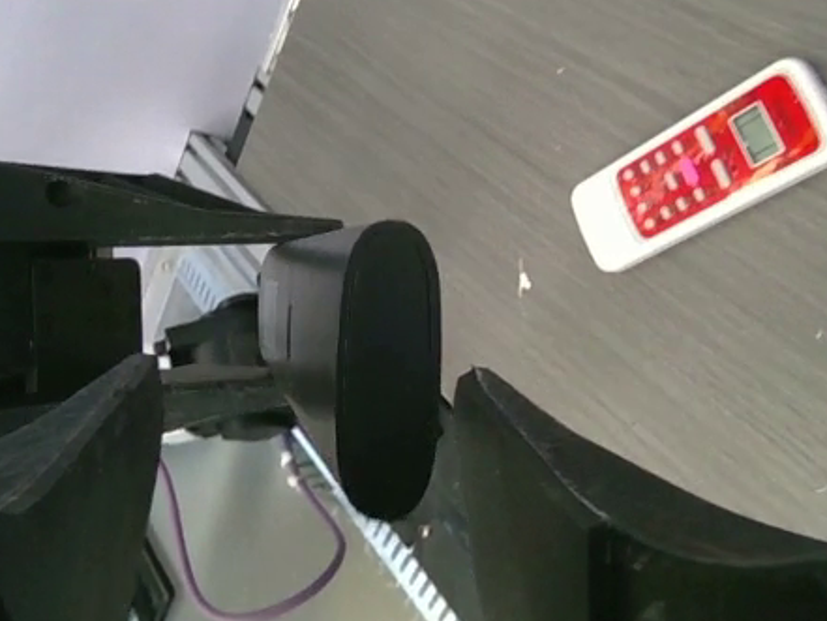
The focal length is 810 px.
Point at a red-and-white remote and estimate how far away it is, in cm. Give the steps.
Location: (764, 136)
Edge pixels: (683, 121), (730, 214)
Span in the image = √((730 - 683)² + (214 - 121)²) = 104 px
True span ≈ 5.2 cm
Distance from the camera = focal length × true span / span in the image = 810 × 5.2 / 104 = 40.5 cm
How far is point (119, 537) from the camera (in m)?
0.113
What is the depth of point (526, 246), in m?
0.496
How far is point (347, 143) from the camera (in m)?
0.624
